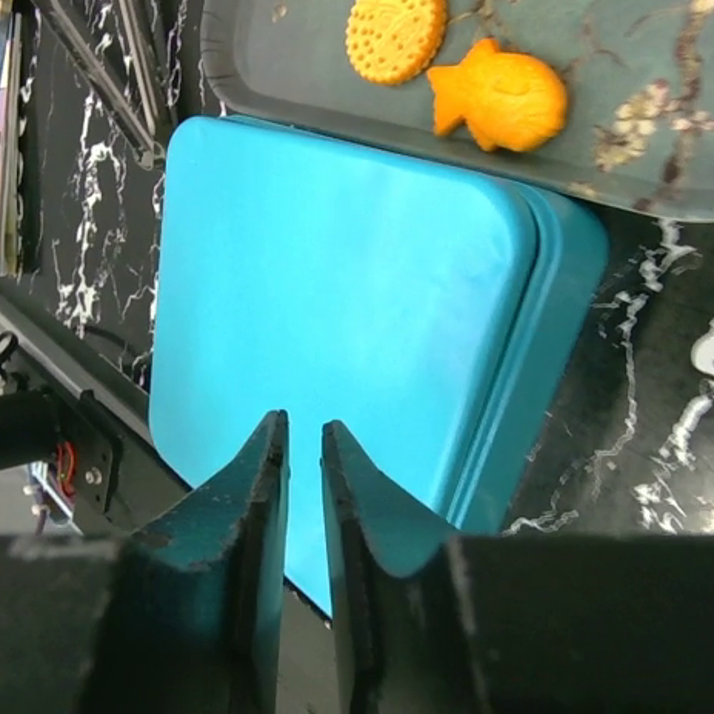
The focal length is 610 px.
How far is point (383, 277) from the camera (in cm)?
21.2
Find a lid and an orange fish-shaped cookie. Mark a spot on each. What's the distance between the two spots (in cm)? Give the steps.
Lid: pixel (340, 282), depth ≈ 22.6 cm
Orange fish-shaped cookie: pixel (508, 97), depth ≈ 22.4 cm
Offset across the image ≈ 9.3 cm
Depth offset = 22.6 − 22.4 = 0.2 cm
Distance = √(offset across the image² + depth offset²) = √(9.3² + 0.2²) = 9.3 cm
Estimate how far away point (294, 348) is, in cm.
24.6
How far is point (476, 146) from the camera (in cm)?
24.8
